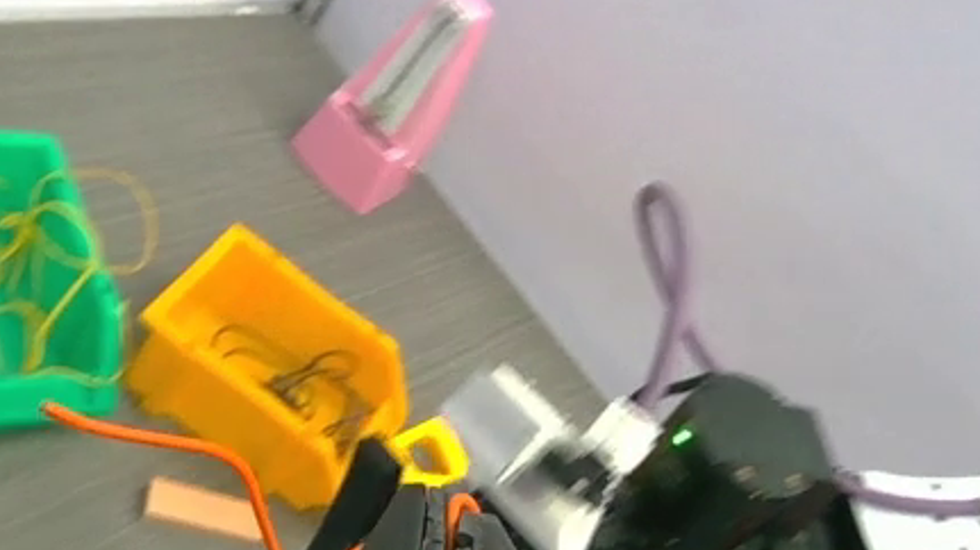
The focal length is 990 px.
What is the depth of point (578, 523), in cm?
33.0
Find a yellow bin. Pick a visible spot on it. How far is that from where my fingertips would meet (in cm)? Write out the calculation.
Where the fingertips would meet: at (447, 517), depth ≈ 14.9 cm
Yellow bin: at (251, 319), depth ≈ 71.0 cm
Forward = object depth − fingertip depth = 71.0 − 14.9 = 56.1 cm
Right of the fingertips ≈ -15.4 cm
Down from the fingertips ≈ -7.3 cm
Distance = √(forward² + right² + down²) = √(56.1² + (-15.4)² + (-7.3)²) = 58.6 cm
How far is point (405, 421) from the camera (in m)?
0.772
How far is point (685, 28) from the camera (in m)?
0.840
